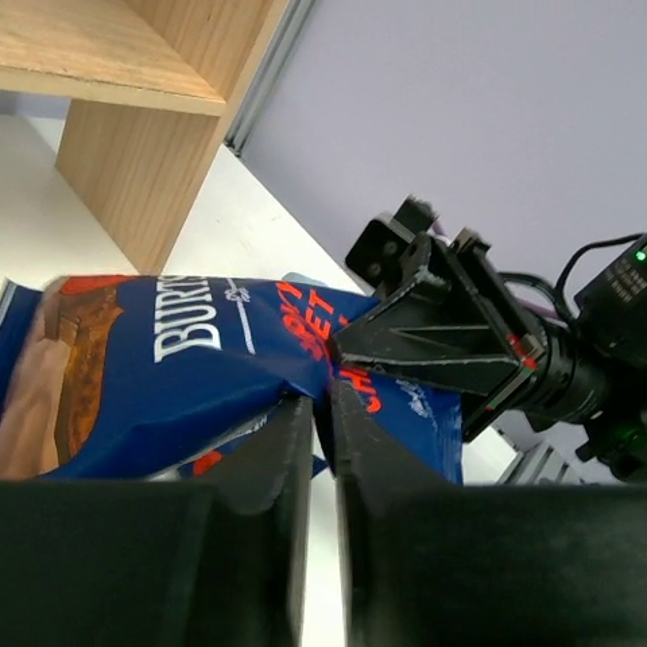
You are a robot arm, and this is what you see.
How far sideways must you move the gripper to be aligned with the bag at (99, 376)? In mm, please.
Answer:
63 to the left
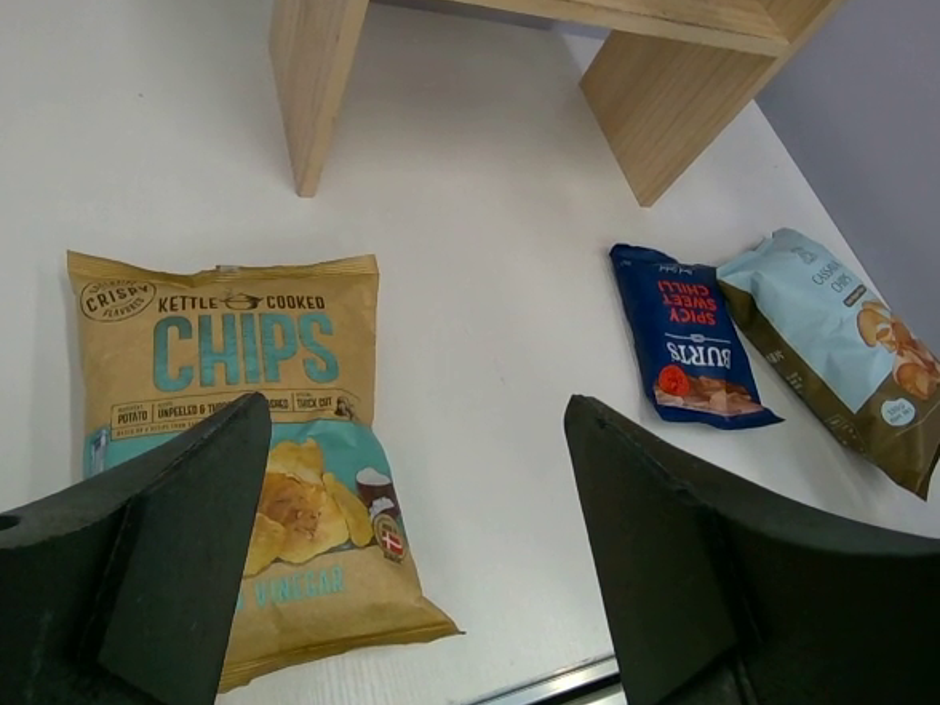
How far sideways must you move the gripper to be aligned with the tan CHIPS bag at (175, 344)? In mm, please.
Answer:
153 to the left
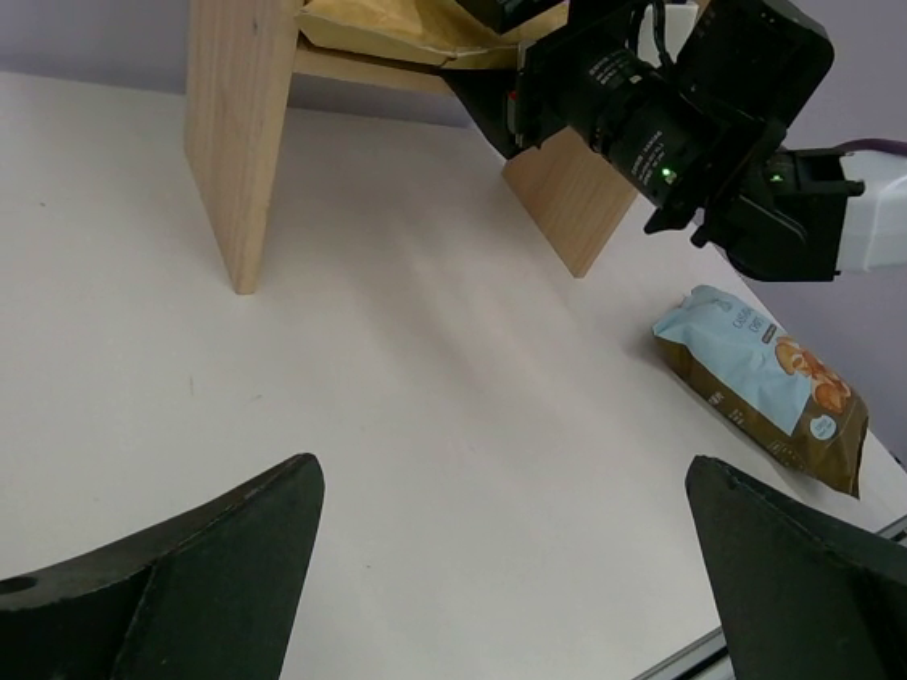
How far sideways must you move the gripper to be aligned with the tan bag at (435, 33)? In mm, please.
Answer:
53 to the left
